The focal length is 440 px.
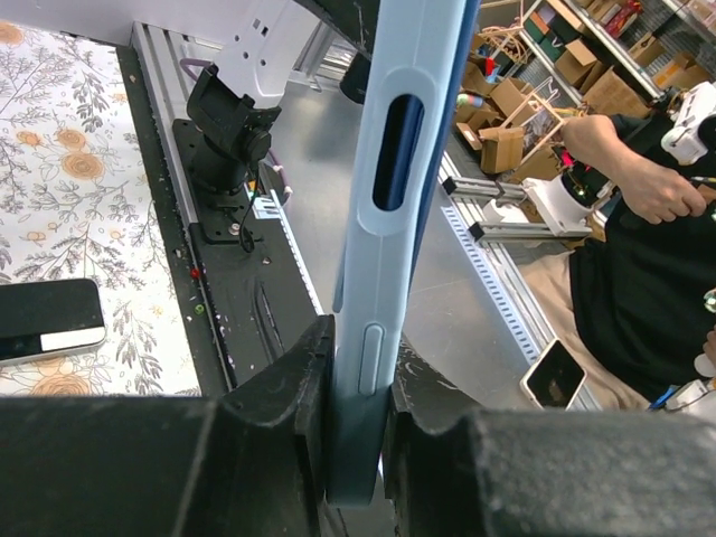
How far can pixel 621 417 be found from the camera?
0.111ft

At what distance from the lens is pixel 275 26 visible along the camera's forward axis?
39.5cm

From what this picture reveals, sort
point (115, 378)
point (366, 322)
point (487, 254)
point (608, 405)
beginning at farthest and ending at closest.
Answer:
point (608, 405)
point (487, 254)
point (115, 378)
point (366, 322)

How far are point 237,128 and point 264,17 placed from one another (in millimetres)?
107

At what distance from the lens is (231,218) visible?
52.7 centimetres

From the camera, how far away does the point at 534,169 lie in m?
2.714

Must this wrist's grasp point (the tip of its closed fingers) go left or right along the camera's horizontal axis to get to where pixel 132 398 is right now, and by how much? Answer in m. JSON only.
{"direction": "left", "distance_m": 0.016}

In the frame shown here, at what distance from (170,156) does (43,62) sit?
7.37 inches

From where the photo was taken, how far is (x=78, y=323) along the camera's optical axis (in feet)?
1.237

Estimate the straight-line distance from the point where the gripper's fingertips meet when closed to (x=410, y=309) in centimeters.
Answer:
47.1

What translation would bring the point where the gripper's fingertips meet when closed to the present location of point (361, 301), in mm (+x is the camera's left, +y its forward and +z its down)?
(-2, -65, -14)

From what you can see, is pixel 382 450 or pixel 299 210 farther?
pixel 299 210

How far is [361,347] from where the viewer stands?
0.289 ft

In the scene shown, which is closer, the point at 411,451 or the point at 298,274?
the point at 411,451

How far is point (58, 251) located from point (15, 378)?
127 millimetres

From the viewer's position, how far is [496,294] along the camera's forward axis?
743 mm

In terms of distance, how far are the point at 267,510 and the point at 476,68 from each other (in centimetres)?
361.2

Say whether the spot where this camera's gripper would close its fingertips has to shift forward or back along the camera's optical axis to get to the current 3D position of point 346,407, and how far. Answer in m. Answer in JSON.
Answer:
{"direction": "back", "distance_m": 0.056}

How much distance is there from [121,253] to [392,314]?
43.8 centimetres

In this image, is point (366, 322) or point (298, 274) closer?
point (366, 322)

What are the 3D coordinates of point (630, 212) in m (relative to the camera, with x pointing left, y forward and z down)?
(-0.565, 0.901, -0.126)

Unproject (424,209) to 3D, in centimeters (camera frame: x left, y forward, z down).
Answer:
(-1.3, 8.5, -1.2)

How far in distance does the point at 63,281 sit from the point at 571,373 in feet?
2.341

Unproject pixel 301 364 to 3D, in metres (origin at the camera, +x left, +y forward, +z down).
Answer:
(0.013, 0.100, 0.021)

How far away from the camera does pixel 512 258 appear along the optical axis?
2.846ft

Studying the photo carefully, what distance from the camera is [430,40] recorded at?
6.7 centimetres

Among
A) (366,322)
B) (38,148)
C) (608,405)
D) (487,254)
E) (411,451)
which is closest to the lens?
(411,451)
